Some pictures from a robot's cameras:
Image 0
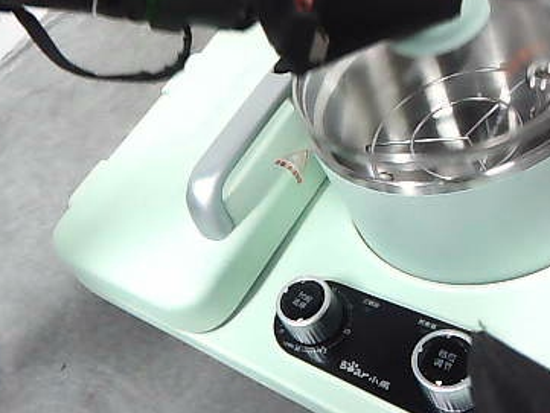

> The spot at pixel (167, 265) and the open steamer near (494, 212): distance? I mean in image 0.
~19.6 cm.
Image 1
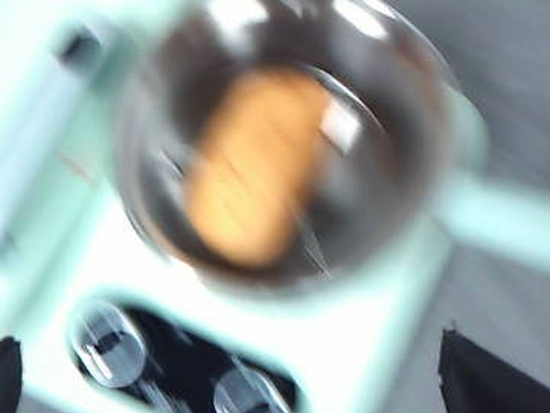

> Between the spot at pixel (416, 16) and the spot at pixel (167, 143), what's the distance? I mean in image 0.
~23.2 cm.
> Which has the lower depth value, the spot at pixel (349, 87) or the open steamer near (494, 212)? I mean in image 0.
The open steamer near (494, 212).
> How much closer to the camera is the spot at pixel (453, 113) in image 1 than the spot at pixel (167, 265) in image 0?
12.0 cm.
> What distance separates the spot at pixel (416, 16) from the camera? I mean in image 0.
~31.7 cm.
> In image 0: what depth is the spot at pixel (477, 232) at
~33.5 cm.
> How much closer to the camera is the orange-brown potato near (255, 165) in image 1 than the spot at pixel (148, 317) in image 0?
14.7 cm.
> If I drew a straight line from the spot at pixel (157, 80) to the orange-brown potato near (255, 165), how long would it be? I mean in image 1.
~5.9 cm.
